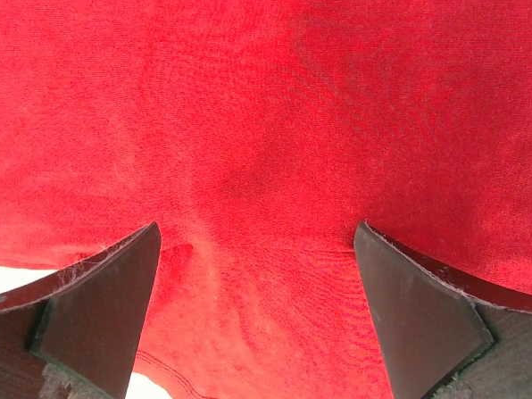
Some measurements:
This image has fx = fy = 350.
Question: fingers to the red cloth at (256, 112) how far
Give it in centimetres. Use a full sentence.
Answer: Measured from the fingertips, the red cloth at (256, 112) is 5.1 centimetres away.

